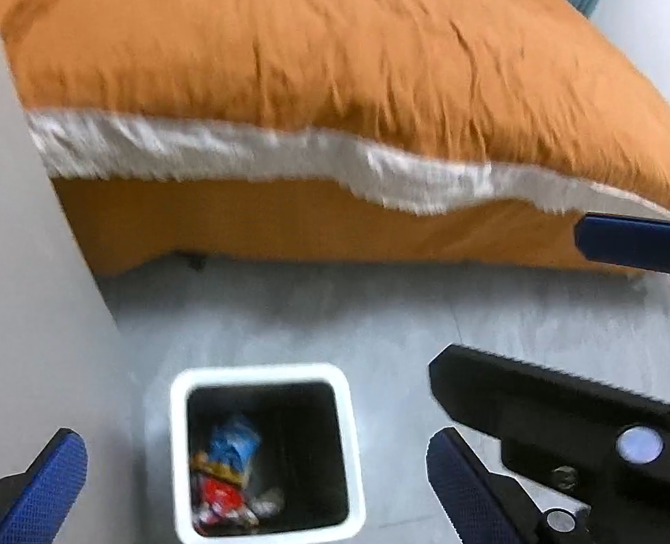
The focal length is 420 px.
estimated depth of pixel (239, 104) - 455 millimeters
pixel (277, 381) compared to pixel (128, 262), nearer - pixel (277, 381)
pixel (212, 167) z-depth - 504 millimeters
